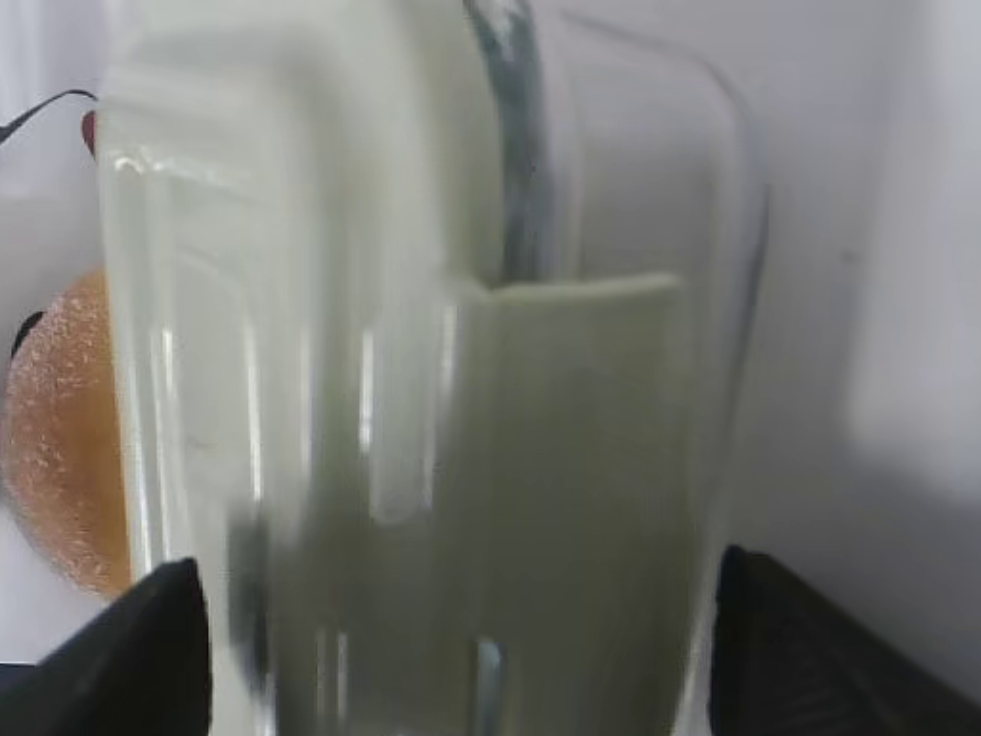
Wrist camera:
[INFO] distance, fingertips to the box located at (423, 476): 45 mm
